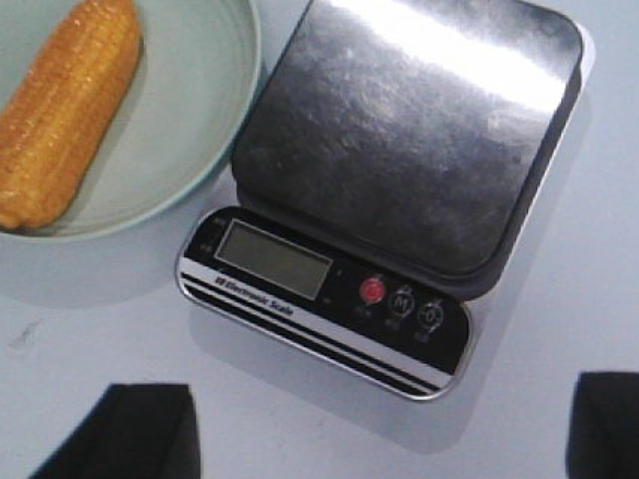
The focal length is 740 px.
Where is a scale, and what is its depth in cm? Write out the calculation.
Position in the image: (395, 144)
Edge pixels: (256, 103), (522, 223)
Span in pixels = sqrt((522 - 256)^2 + (223 - 103)^2) = 292 px
Physical span ≈ 14.0 cm
Distance = focal length * physical span / span in pixels = 740 * 14.0 / 292 = 35.5 cm
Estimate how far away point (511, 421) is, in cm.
34.0
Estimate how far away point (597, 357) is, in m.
0.345
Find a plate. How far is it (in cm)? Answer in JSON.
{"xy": [180, 117], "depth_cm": 39.9}
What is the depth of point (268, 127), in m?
0.356
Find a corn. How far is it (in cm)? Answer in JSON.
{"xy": [36, 151], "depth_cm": 35.9}
